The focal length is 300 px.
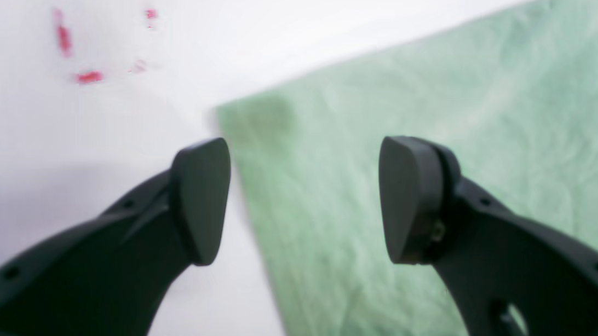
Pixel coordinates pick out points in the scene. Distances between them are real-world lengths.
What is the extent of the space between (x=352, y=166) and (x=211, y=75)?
0.126 metres

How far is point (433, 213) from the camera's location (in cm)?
7.6

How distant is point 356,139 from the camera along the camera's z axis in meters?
0.208

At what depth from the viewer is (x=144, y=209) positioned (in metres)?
0.076

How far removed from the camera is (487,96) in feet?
0.633

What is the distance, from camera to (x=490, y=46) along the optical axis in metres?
0.190

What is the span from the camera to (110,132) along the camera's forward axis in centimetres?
24.5

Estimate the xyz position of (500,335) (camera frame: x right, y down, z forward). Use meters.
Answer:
(0.046, 0.038, 0.064)

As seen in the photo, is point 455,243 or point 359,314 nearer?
point 455,243

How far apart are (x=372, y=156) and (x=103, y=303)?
174 millimetres

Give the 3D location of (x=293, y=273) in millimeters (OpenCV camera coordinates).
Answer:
(-3, 76, 213)

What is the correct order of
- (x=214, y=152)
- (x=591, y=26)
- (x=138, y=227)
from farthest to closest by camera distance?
1. (x=591, y=26)
2. (x=214, y=152)
3. (x=138, y=227)

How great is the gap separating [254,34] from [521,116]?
0.633 ft

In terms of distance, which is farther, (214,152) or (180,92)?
(180,92)

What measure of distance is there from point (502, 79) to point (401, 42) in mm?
71

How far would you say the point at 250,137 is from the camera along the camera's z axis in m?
0.221

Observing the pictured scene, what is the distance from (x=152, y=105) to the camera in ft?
0.780
